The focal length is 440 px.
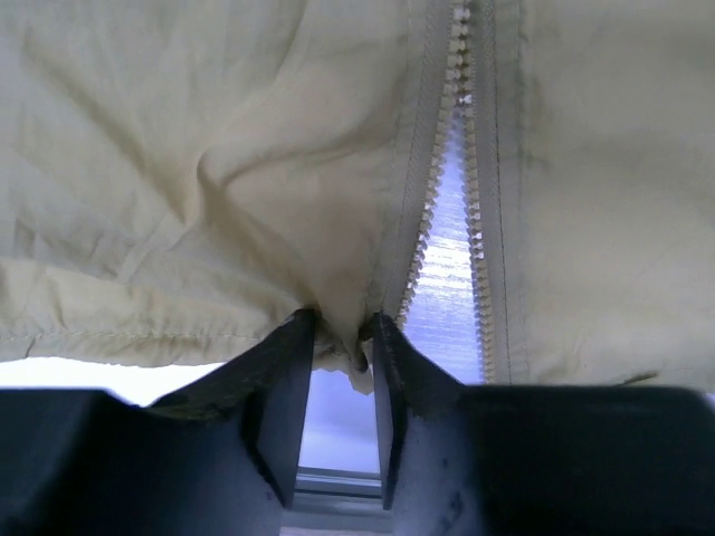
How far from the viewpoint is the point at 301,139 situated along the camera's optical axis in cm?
11.9

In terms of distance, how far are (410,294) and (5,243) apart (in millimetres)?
125

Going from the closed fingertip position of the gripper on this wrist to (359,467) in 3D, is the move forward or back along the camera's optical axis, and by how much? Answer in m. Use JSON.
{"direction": "forward", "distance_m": 0.037}

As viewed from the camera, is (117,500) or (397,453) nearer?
(117,500)

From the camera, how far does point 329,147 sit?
12.1 cm

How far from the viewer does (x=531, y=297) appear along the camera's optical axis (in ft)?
0.490

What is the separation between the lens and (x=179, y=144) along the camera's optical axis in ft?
0.392

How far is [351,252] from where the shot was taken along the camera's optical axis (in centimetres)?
13.5

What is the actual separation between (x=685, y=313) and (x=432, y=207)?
103 mm

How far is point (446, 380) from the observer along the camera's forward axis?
0.287ft

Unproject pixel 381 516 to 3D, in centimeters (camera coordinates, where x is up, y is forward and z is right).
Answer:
(-11.3, 20.1, 1.1)

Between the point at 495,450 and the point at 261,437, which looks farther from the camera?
the point at 261,437

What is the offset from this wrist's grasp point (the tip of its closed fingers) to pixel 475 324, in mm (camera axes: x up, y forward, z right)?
(-2, 6, 48)

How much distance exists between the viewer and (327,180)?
126mm

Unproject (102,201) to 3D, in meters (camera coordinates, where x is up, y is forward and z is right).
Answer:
(0.020, 0.123, -0.072)

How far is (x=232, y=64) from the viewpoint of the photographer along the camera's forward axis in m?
0.110

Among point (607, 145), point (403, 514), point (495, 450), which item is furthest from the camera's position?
point (607, 145)

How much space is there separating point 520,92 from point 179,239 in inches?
4.04

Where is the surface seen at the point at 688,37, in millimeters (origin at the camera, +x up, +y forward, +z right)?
(61, 113, 86)

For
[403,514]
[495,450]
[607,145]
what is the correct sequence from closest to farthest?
[495,450]
[403,514]
[607,145]

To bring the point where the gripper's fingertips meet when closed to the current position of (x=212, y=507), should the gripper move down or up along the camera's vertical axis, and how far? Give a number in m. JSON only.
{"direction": "down", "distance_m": 0.018}

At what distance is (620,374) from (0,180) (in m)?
0.215

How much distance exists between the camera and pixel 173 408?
6.7cm

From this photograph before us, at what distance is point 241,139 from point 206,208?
0.89 inches

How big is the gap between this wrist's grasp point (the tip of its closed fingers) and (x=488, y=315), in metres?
0.052

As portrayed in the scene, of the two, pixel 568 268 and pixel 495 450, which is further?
pixel 568 268

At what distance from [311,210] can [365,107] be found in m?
0.033
